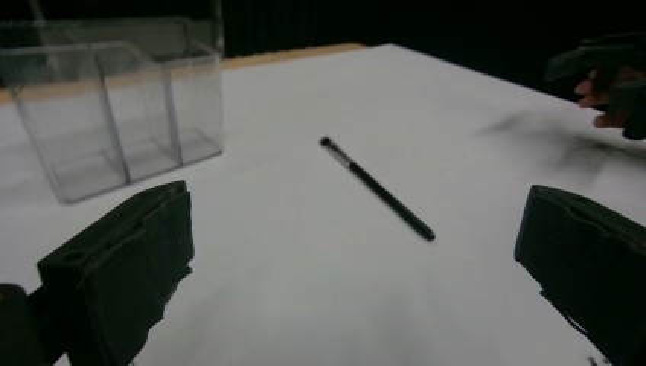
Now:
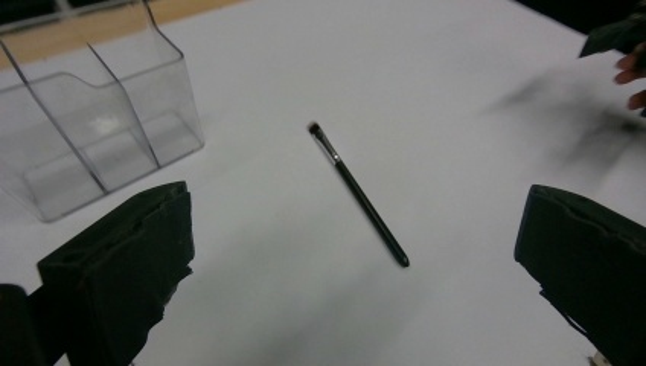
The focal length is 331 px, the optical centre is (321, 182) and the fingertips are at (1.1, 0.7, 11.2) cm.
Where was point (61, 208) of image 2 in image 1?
[82, 192]
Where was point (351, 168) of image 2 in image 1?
[363, 169]
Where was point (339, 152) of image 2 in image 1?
[351, 157]
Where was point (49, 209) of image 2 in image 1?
[71, 192]
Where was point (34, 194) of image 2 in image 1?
[59, 181]
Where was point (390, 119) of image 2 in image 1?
[393, 137]
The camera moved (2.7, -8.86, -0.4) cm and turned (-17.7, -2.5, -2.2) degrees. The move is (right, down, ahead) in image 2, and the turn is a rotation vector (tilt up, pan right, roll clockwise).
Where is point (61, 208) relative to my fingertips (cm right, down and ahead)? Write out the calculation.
Same point in image 1: (82, 192)
Lens distortion: small
Without the rotation = (82, 192) rotated by (17.7, 2.5, 2.2) degrees = (95, 79)
Shift in y = 79 - 208 = -129 px
Pixels from centre = 79 - 182 = -103 px
Depth = (focal length * move down - pixels from centre * move ahead) / shift = (331 * (-8.86) - (-103) * (-0.4)) / (-129) = (-2932.66 - 41.2) / (-129) = -2973.86 / (-129) = 23.1 cm
Right of the camera ≈ -18.4 cm
Down from the camera ≈ 1.8 cm
From the fingertips = (right, down, depth) - fingertips = (-18.4, 1.8, 23.1) - (1.1, 0.7, 11.2) = (-19.5, 1.1, 11.9) cm
Would the fingertips close on that exact spot? no
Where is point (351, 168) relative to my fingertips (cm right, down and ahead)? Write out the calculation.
Same point in image 1: (363, 169)
Lens distortion: small
Without the rotation = (363, 169) rotated by (17.7, 2.5, 2.2) degrees = (384, 63)
Shift in y = 63 - 168 = -105 px
Pixels from centre = 63 - 182 = -119 px
Depth = (focal length * move down - pixels from centre * move ahead) / shift = (331 * (-8.86) - (-119) * (-0.4)) / (-105) = (-2932.66 - 47.6) / (-105) = -2980.26 / (-105) = 28.4 cm
Right of the camera = (x - centre x) * depth / focal length = (351 - 321) * 28.4 / 331 = 2.6 cm
Down from the camera = (y - centre y) * depth / focal length = (168 - 182) * 28.4 / 331 = -1.2 cm
From the fingertips = (right, down, depth) - fingertips = (2.6, -1.2, 28.4) - (1.1, 0.7, 11.2) = (1.5, -1.9, 17.2) cm
Would the fingertips close on that exact spot? no
